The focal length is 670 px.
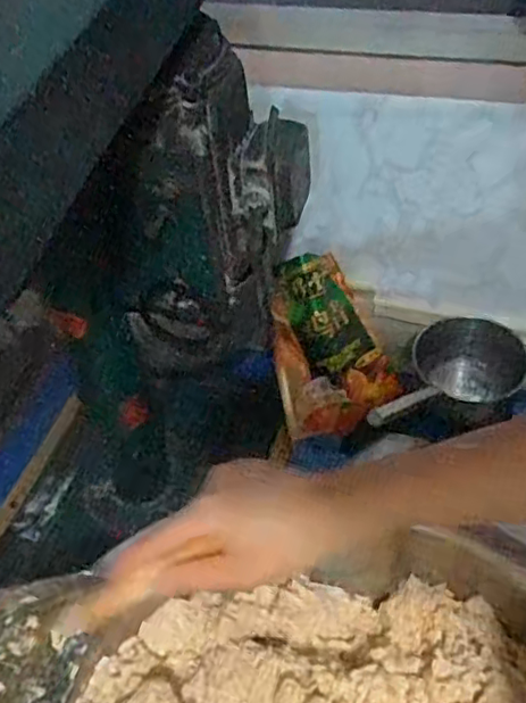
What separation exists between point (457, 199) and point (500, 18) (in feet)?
0.744

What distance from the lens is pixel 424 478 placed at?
15.98 inches

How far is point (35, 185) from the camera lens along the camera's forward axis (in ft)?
2.332

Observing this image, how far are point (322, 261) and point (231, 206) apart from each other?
0.278 meters

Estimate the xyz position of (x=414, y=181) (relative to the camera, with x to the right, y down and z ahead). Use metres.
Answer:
(0.203, -0.229, 0.879)

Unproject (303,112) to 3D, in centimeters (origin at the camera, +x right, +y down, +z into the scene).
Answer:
(5.3, -30.9, 84.6)

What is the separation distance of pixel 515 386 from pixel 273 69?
1.968 ft

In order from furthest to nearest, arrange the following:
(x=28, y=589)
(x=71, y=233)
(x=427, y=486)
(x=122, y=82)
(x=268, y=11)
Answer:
(x=268, y=11)
(x=71, y=233)
(x=122, y=82)
(x=28, y=589)
(x=427, y=486)

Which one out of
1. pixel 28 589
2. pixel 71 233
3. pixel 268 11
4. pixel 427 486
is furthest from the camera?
pixel 268 11

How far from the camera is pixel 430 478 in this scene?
406mm

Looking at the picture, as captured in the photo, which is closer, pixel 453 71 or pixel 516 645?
pixel 516 645

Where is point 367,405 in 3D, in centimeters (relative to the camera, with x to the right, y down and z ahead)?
(14.9, 7.5, 95.3)

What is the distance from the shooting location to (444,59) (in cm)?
85.2

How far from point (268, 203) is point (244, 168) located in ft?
0.144

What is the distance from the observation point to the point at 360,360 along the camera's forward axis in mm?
948

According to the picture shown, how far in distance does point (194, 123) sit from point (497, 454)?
427mm

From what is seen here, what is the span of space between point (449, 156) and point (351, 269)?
23.6 cm

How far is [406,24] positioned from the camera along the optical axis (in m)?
0.832

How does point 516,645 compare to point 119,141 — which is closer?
point 516,645

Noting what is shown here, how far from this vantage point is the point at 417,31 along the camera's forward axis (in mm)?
825

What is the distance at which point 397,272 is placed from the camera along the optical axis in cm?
98.8

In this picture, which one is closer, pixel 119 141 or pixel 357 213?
pixel 119 141

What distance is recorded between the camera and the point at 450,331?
39.99 inches
